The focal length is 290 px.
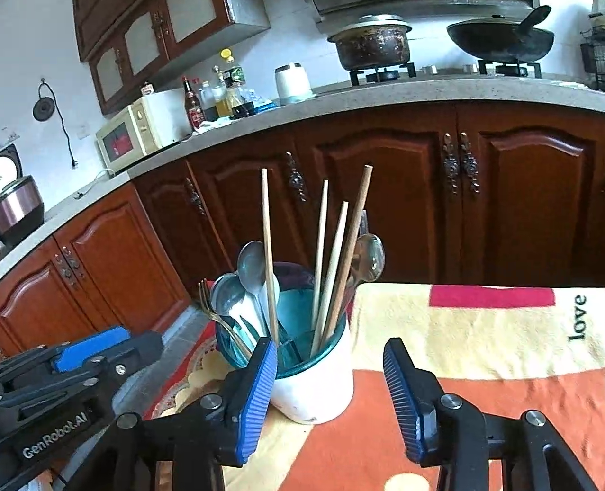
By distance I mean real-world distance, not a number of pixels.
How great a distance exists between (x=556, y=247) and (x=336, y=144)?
627mm

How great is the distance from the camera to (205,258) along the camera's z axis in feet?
3.73

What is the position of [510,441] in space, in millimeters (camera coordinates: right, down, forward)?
(59, 55, 53)

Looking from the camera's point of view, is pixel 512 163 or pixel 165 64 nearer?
pixel 512 163

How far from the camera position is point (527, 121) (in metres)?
0.45

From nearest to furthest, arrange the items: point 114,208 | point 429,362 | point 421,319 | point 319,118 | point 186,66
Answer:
point 429,362 < point 421,319 < point 319,118 < point 114,208 < point 186,66

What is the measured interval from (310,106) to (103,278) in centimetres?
97.8

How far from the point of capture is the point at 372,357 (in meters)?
0.32

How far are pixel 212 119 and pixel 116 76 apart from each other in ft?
2.47

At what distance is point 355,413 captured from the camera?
27.1cm

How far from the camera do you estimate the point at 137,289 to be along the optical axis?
111.0 cm

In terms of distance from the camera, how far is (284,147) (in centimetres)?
73.9

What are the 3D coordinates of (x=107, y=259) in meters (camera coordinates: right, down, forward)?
(-0.782, 0.037, 0.984)

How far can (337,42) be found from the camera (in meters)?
0.71

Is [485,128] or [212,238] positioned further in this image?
[212,238]

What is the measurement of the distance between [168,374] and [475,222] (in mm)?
1270

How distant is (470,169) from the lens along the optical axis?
1.844 ft
